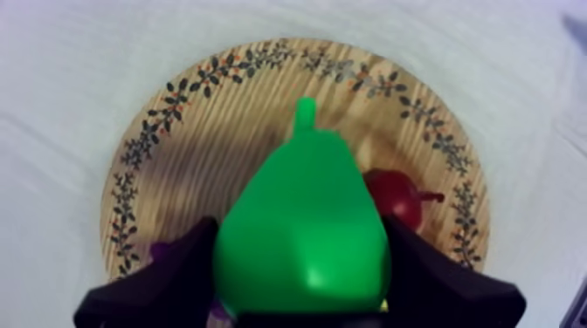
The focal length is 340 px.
> How far back from the lens is the small red fruit near (397, 195)?
Roughly 21.6 cm from the viewpoint.
> Estimate the camera's range to the point at (49, 151).
Maybe 25.4 cm.
> Depth to the point at (158, 79), please.
Somewhere near 25.3 cm.
> Give me the depth of the point at (562, 185).
The depth is 26.3 cm.
> Distance of the point at (167, 26) from the lens?
That's 25.0 cm.
> Check: the point at (272, 25) nearer than 10 cm to camera? Return a boolean.
false
> distance from the point at (262, 122) to the point at (562, 185)?
About 30.3 cm.
> quick q: the point at (15, 276) under 20 cm from the cam? Return a boolean.
false
